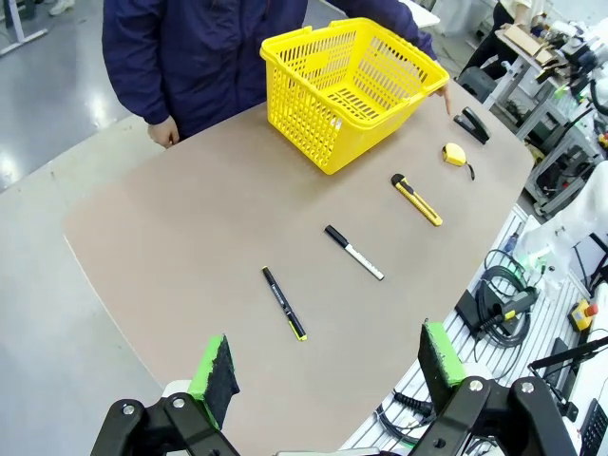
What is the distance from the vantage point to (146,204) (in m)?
0.562

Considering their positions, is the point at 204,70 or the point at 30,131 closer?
the point at 204,70

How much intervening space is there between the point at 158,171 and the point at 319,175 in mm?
314

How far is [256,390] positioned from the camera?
0.466 metres

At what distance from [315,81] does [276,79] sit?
0.200 meters

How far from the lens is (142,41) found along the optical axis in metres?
0.533

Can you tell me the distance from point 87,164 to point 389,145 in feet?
5.057

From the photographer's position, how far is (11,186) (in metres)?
1.360

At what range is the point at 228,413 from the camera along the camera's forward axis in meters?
0.441

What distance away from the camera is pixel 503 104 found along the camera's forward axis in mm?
2838

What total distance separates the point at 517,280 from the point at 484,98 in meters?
1.945

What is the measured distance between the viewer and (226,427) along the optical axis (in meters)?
0.430

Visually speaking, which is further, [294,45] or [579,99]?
[579,99]

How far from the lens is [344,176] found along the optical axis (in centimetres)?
69.5

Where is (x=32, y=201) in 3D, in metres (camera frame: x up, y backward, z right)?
(0.145, -1.361, -1.365)

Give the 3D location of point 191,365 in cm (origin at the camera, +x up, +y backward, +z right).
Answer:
(-19.8, -46.2, -16.3)

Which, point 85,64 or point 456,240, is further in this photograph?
point 85,64

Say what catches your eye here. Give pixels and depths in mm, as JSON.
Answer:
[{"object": "pen", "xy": [285, 303], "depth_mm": 535}]
